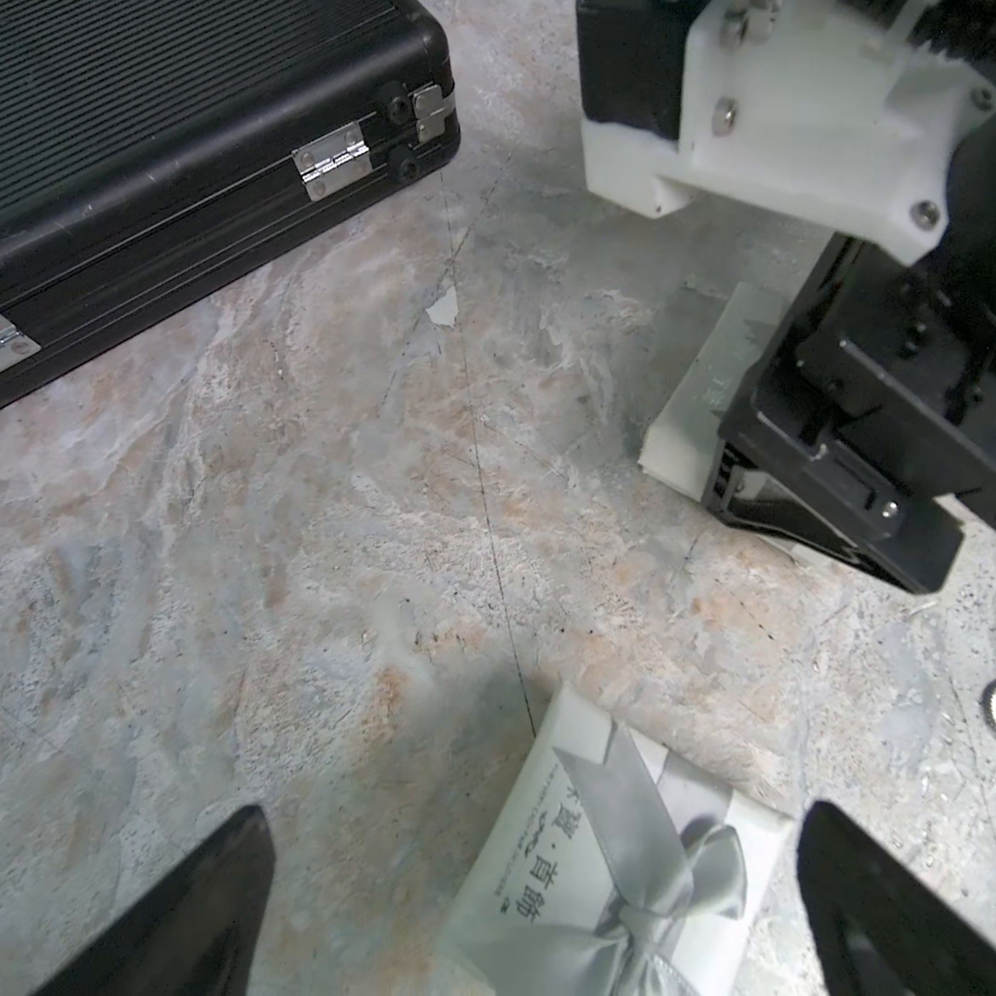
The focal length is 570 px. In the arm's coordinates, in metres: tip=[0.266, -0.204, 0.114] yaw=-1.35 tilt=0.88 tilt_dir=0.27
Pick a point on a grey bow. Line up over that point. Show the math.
Grey bow: pixel (649, 857)
Spot straight below the gripper: (550, 796)
Offset right in the image ≈ 0.026 m
Offset up in the image ≈ -0.013 m
Image right, in the arm's axes = (cos(yaw), sin(yaw)) = (cos(-1.35), sin(-1.35)) = (0.219, -0.976)
Image up, in the arm's axes = (-sin(yaw), cos(yaw)) = (0.976, 0.219)
Move = offset right * image right + offset up * image up = 0.026 * (0.219, -0.976) + (-0.013) * (0.976, 0.219) = (-0.007, -0.028) m
New position = tip + move = (0.266, -0.204) + (-0.007, -0.028) = (0.259, -0.232) m
Distance to move = sqrt((-0.007)^2 + (-0.028)^2) = 0.029 m
Lined up before moving (within 0.02 m)? 0.029 >= 0.02, so no
